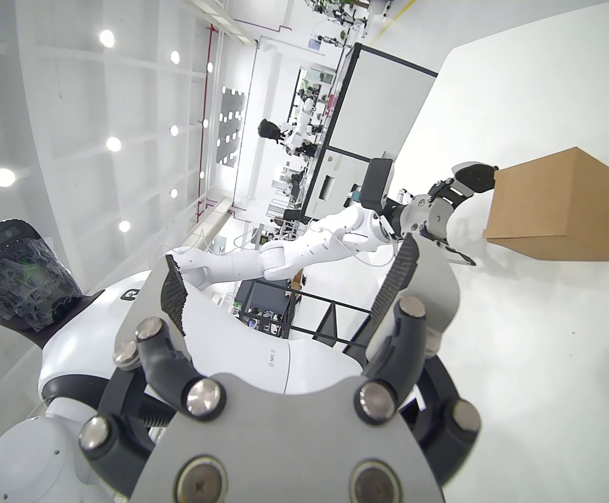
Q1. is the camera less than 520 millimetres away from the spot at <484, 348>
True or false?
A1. true

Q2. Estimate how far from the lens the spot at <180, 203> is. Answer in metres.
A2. Somewhere near 5.784 metres.

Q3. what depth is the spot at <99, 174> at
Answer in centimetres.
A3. Somewhere near 382.2 centimetres.

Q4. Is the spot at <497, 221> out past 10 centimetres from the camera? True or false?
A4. true

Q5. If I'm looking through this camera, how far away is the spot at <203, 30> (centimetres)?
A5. I'd say 477.4 centimetres.

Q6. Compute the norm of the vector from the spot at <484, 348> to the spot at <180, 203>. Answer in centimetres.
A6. I'd say 646.7 centimetres.

